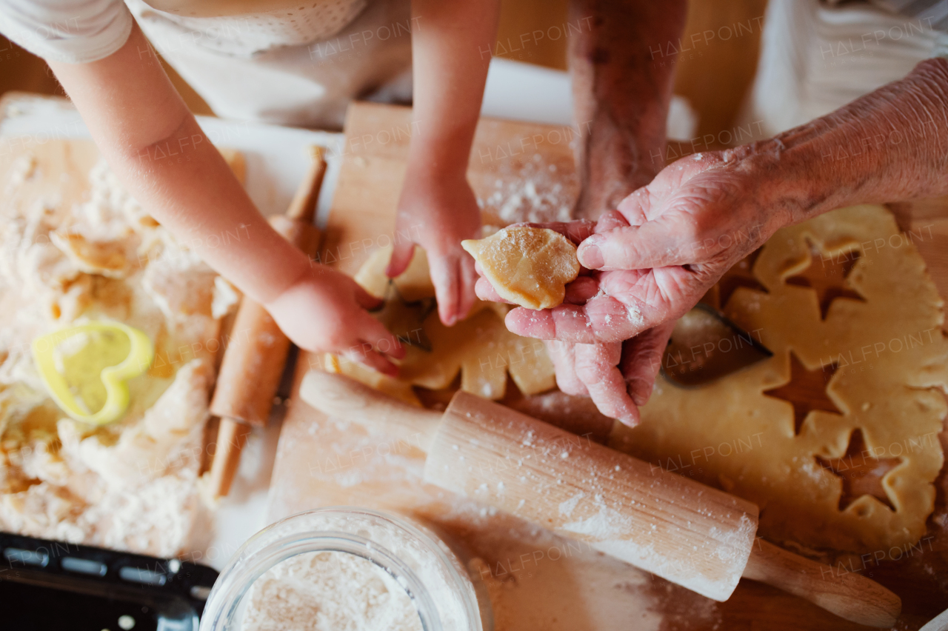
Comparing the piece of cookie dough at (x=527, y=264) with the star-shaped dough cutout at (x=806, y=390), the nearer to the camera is the piece of cookie dough.
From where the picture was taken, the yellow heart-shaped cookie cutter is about 40.9 centimeters away.
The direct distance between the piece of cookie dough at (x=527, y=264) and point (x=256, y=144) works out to 26.7 centimeters.
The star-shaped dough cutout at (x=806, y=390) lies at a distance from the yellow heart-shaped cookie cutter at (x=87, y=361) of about 44.6 centimeters.
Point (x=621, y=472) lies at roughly 35.5 centimeters from the camera.
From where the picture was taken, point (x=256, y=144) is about 48.4 centimeters away.
